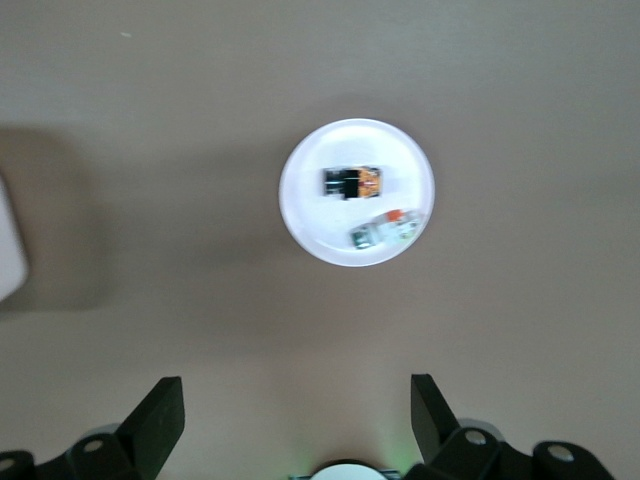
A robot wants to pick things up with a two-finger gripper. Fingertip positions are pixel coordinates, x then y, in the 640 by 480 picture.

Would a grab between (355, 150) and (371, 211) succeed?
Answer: Yes

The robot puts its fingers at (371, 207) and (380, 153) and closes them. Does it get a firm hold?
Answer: Yes

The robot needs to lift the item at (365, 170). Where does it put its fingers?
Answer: [[350, 159], [352, 204]]

